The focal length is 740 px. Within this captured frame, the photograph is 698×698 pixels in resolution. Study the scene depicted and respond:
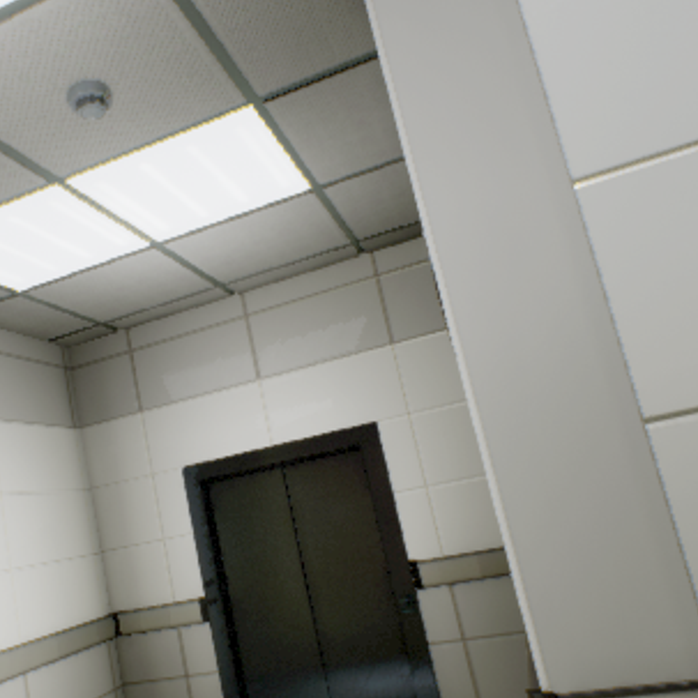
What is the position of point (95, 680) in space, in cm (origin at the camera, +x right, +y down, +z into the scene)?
(-182, 238, 492)

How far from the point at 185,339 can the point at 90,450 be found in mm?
1176

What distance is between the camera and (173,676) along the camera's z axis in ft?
16.9

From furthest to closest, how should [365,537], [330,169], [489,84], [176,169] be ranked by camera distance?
[365,537], [330,169], [176,169], [489,84]

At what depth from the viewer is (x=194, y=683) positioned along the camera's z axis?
5.11 metres

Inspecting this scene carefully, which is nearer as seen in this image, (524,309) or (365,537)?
(524,309)

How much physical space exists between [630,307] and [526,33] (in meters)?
0.61

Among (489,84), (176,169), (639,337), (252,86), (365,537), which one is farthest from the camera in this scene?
(365,537)

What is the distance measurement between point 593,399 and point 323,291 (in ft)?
13.1

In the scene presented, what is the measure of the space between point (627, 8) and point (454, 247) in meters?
0.58

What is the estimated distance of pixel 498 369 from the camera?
5.10 feet

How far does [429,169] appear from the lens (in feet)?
5.43

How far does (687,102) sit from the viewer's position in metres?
1.60

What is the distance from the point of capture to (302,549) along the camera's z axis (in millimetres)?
5227

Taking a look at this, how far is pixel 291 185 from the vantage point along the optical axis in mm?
4001

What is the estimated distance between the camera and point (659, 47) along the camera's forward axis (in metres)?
1.63

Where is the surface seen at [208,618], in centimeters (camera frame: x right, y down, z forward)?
(-103, 196, 513)

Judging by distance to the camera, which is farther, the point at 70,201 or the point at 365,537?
the point at 365,537

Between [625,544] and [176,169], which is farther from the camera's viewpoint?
[176,169]

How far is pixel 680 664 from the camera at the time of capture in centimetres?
140

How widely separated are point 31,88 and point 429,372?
322 cm

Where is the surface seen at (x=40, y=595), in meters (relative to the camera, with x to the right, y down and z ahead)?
(-2.07, 1.65, 4.58)

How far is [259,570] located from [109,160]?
320 cm
